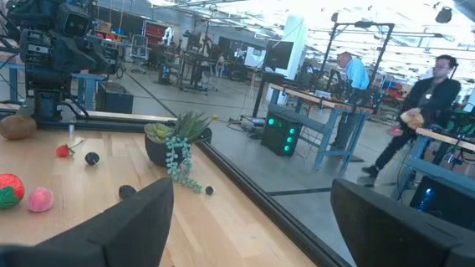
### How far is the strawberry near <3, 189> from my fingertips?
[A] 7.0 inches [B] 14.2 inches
[B] 14.2 inches

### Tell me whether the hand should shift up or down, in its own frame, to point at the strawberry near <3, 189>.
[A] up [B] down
[B] down

